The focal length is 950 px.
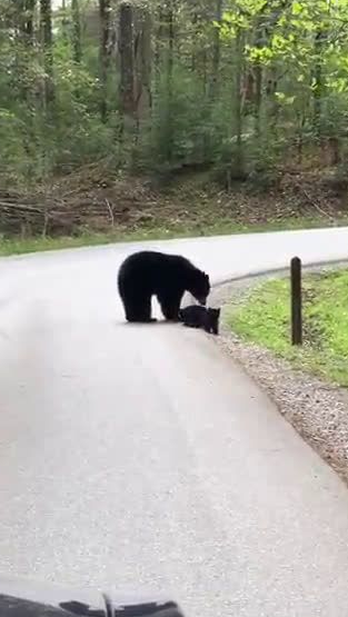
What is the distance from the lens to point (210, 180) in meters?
33.7

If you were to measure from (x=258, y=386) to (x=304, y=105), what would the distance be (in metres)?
27.5

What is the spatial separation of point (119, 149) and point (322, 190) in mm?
7344

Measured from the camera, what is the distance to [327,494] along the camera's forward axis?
6.30m

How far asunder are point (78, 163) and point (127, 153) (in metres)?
1.76

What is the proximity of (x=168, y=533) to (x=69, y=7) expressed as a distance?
42.9 meters

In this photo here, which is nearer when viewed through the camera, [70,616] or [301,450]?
[70,616]

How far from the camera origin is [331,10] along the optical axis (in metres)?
13.0

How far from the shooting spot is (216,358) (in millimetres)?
11172

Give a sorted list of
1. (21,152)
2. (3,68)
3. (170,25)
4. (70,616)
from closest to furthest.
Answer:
(70,616)
(3,68)
(21,152)
(170,25)

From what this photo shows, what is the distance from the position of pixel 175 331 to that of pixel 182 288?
2.67ft

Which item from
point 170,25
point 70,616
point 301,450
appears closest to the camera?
point 70,616

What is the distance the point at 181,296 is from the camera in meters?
13.6

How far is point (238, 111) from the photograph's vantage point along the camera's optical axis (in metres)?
33.8

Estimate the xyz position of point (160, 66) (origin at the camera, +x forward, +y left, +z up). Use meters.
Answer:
(35.99, 0.51, 9.23)

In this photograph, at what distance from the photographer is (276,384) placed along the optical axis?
1009cm

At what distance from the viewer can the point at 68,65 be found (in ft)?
97.5

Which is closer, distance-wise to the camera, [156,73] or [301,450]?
[301,450]

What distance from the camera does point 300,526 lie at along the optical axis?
5693 mm

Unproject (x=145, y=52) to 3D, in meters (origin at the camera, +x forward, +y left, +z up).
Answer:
(38.23, 1.17, 10.34)

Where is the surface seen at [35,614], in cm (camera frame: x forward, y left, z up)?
(185, 27, -60)

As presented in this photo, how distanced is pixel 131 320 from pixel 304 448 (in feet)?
20.6

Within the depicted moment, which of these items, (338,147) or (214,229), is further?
(338,147)
